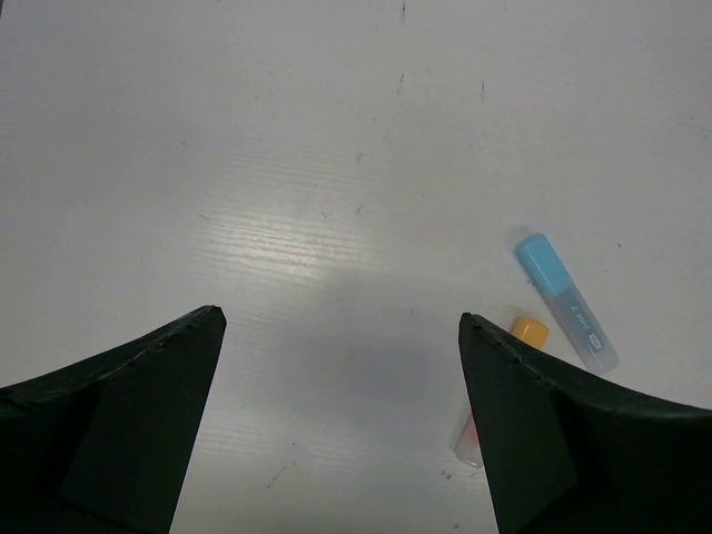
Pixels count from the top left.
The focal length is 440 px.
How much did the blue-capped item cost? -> I can't tell its price from a photo.
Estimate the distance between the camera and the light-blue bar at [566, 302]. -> Approx. 12.7 in.
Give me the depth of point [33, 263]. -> Approx. 12.6 in.
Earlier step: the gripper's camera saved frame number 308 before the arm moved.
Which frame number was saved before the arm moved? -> Frame 308
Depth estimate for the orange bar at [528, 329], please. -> Approx. 12.6 in.
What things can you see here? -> There are two slim tube-like items, one with a blue cap and one with an orange end, plus two dark gripper fingers.
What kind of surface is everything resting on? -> A scuffed, whitish flat surface
